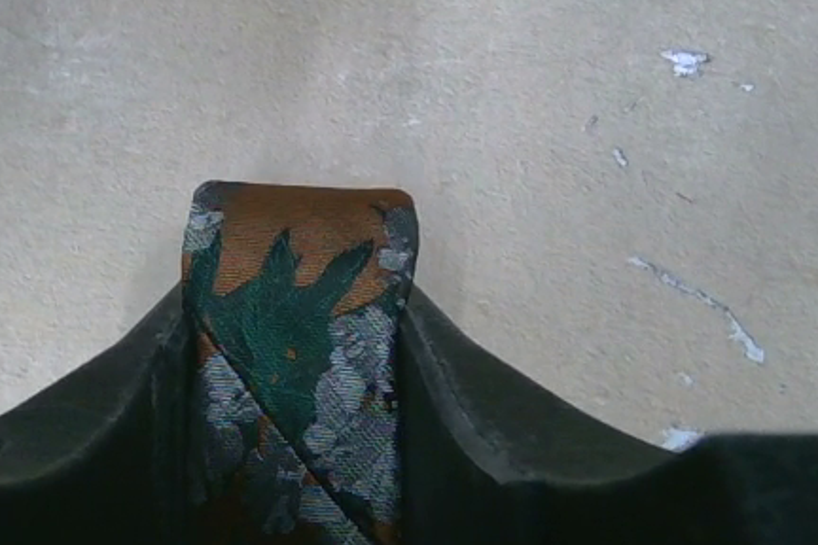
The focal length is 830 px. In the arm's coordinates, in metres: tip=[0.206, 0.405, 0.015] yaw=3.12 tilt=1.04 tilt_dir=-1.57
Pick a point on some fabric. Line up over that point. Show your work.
Fabric: pixel (296, 250)
Spot straight below the gripper: (294, 290)
Gap right in the image ≈ 0.002 m
Gap up in the image ≈ 0.004 m
Image right, in the arm's axes = (cos(yaw), sin(yaw)) = (cos(3.12), sin(3.12)) = (-1.000, 0.022)
Image up, in the arm's axes = (-sin(yaw), cos(yaw)) = (-0.022, -1.000)
Move = gap right × image right + gap up × image up = 0.002 × (-1.000, 0.022) + 0.004 × (-0.022, -1.000) = (-0.002, -0.004) m
New position = tip + move = (0.206, 0.405) + (-0.002, -0.004) = (0.204, 0.401) m
Distance to move = √((-0.002)² + (-0.004)²) = 0.004 m
Already lined up (within 0.02 m)? 0.004 < 0.02, so yes
